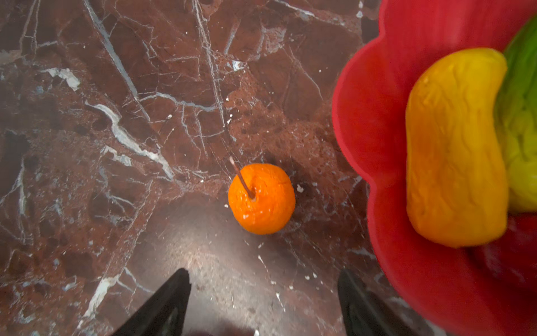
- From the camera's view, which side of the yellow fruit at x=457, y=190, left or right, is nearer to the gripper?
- left
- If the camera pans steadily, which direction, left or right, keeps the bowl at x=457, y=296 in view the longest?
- right
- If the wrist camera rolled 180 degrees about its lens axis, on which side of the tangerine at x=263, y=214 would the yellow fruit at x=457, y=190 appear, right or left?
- left
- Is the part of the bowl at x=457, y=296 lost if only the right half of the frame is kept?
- no
